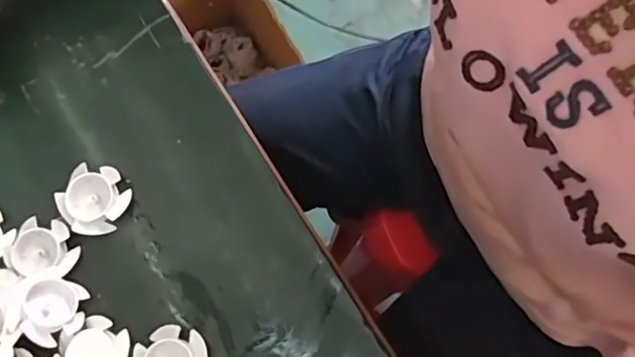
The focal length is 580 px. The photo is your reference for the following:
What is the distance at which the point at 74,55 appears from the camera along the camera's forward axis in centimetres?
36.7

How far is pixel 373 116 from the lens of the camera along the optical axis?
0.554 m

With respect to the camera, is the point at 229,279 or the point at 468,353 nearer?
the point at 229,279

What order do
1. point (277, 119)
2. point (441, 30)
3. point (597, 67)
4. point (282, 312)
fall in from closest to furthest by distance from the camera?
point (597, 67), point (441, 30), point (282, 312), point (277, 119)

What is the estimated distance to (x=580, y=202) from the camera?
0.897 feet

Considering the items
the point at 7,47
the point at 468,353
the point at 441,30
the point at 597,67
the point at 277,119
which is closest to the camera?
the point at 597,67

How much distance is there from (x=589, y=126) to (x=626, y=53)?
3.3 centimetres

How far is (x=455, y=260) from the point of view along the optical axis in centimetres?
55.9

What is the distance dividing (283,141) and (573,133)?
0.340 m

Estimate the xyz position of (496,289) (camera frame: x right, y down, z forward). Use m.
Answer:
(0.154, 0.096, 0.520)

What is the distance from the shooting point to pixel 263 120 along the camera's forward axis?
558 mm

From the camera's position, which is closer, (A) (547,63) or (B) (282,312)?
(A) (547,63)

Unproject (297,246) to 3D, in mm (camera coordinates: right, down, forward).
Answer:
(-12, 39, 336)

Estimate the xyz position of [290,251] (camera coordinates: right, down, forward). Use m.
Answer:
(-0.016, 0.042, 0.335)

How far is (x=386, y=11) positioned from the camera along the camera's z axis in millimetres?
1178

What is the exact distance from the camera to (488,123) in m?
0.320

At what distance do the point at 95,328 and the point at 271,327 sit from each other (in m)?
0.097

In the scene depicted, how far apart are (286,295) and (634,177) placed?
18.1 cm

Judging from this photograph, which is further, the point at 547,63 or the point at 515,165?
the point at 515,165

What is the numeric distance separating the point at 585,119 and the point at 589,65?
23 millimetres

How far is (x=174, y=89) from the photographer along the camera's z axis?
0.361m

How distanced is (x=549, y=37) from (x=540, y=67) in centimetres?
1.4

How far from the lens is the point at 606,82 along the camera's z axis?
23.8 centimetres
